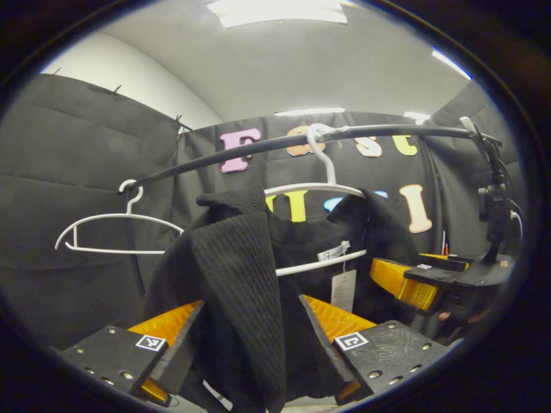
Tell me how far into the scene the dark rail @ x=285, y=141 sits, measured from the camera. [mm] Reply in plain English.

The distance between the camera and the dark rail @ x=285, y=141 comes out to 252 millimetres.

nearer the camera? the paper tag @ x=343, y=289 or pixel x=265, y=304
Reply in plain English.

Of the paper tag @ x=343, y=289 and pixel x=265, y=304, the camera is closer to pixel x=265, y=304.

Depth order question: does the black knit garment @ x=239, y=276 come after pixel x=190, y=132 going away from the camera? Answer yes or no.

No

